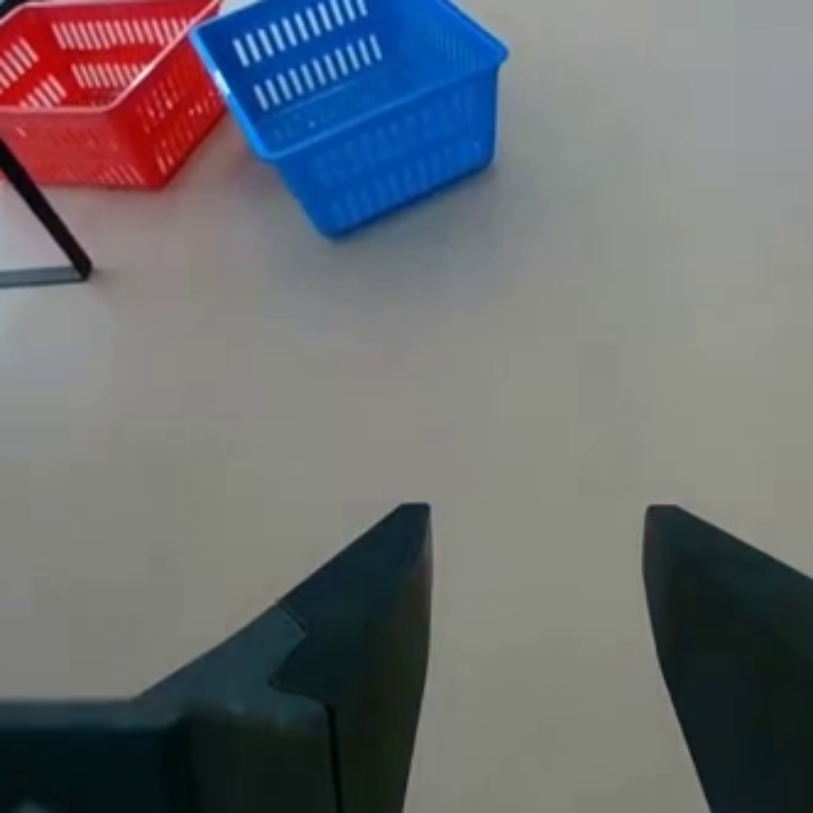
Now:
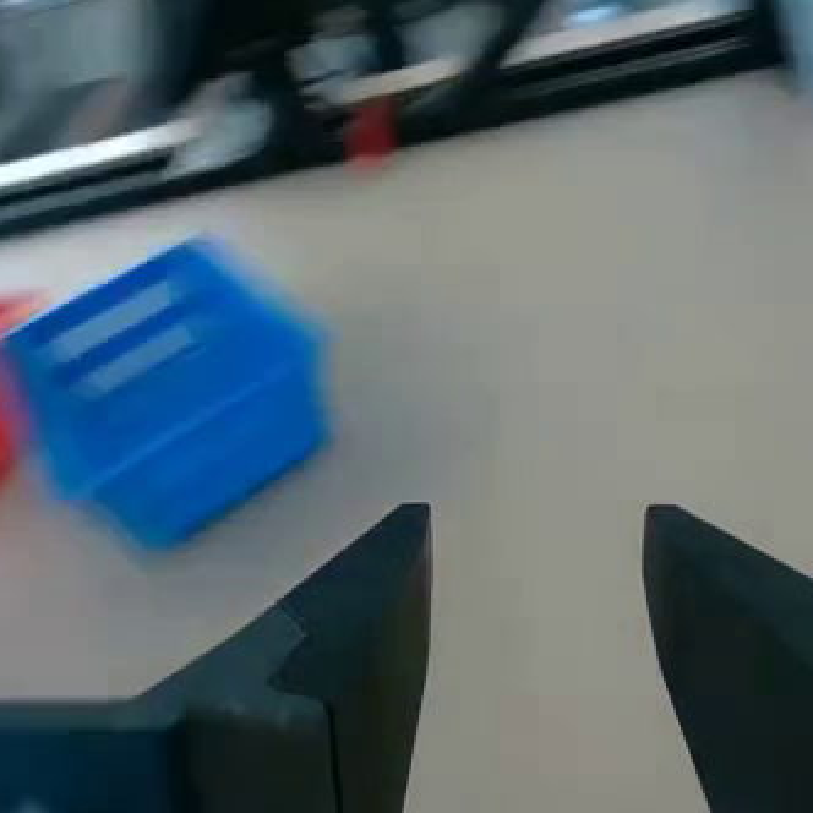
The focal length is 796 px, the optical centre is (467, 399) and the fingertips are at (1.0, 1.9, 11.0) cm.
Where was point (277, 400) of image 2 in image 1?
[462, 104]
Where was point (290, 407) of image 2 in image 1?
[471, 115]
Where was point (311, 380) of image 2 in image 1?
[489, 95]
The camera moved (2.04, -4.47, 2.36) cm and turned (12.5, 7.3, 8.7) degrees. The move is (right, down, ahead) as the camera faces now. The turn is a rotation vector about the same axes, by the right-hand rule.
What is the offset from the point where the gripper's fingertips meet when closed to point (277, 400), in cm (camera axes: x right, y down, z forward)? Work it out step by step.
Match in image 1: (462, 104)
Lens distortion: small
Corrected for the turn = (462, 104) rotated by (-12.5, -7.3, -8.7) degrees = (333, 298)
Disparity in y = 298 − 400 = -102 px
Pixels from centre = 298 − 399 = -101 px
Depth = (focal length × move down − pixels from centre × move ahead) / disparity = (796 × (-4.47) − (-101) × 2.36) / (-102) = (-3558.12 − (-238.36)) / (-102) = -3319.76 / (-102) = 32.5 cm
Right of the camera = (x − centre x) × depth / focal length = (277 − 467) × 32.5 / 796 = -7.8 cm
Down from the camera = (y − centre y) × depth / focal length = (400 − 399) × 32.5 / 796 = 0.0 cm
Offset = (right, down, depth) − fingertips = (-7.8, 0.0, 32.5) − (1.0, 1.9, 11.0) = (-8.8, -1.9, 21.5) cm
Between the fingers? no
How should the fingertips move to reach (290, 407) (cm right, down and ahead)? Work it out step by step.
Match in image 1: (471, 115)
Lens distortion: small
Corrected for the turn = (471, 115) rotated by (-12.5, -7.3, -8.7) degrees = (343, 307)
Disparity in y = 307 − 407 = -100 px
Pixels from centre = 307 − 399 = -92 px
Depth = (focal length × move down − pixels from centre × move ahead) / disparity = (796 × (-4.47) − (-92) × 2.36) / (-100) = (-3558.12 − (-217.12)) / (-100) = -3341 / (-100) = 33.4 cm
Right of the camera = (x − centre x) × depth / focal length = (290 − 467) × 33.4 / 796 = -7.4 cm
Down from the camera = (y − centre y) × depth / focal length = (407 − 399) × 33.4 / 796 = 0.3 cm
Offset = (right, down, depth) − fingertips = (-7.4, 0.3, 33.4) − (1.0, 1.9, 11.0) = (-8.4, -1.6, 22.4) cm
Between the fingers? no
